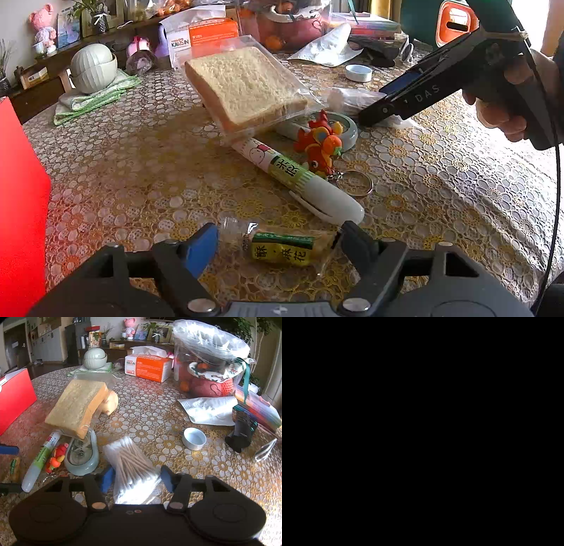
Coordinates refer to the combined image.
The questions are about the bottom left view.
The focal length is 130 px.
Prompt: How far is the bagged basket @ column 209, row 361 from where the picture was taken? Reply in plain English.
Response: Looks like 23.9 cm.

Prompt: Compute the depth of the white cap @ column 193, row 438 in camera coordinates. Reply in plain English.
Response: I'd estimate 20.2 cm.

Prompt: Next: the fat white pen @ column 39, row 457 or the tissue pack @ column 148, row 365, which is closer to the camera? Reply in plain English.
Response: Should be the fat white pen.

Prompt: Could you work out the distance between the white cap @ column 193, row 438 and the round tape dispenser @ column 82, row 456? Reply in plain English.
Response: That's roughly 17.1 cm.

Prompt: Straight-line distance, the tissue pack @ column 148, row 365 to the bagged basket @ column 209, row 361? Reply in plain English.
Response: ~17.4 cm

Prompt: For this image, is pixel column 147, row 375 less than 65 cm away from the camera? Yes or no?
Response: Yes

